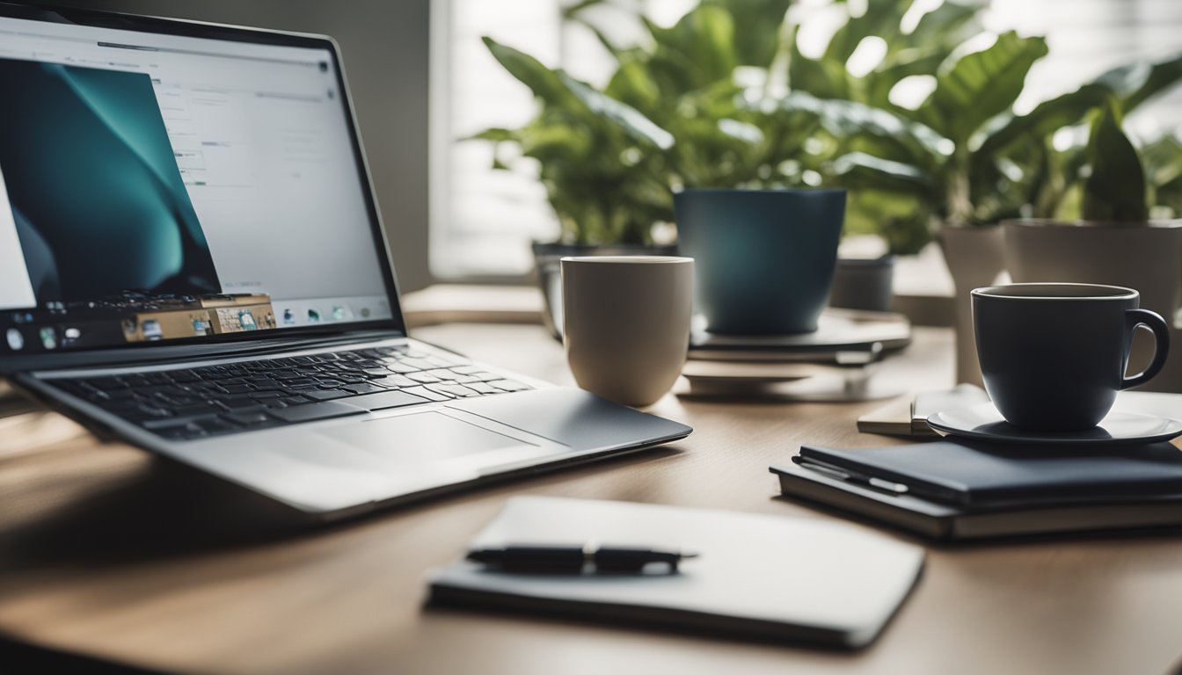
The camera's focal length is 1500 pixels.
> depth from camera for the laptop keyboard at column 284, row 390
The laptop keyboard at column 284, row 390 is at a depth of 0.904 meters.
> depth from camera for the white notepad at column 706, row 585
The white notepad at column 706, row 585 is at a depth of 0.682 meters.
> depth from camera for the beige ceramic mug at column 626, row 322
The beige ceramic mug at column 626, row 322 is at a depth of 1.036 meters.
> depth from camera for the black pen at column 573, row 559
The black pen at column 573, row 559 is at a depth of 0.698 meters.
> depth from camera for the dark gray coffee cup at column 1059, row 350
The dark gray coffee cup at column 1059, row 350 is at a depth of 0.858 meters.
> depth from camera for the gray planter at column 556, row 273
The gray planter at column 556, row 273 is at a depth of 1.346 meters.
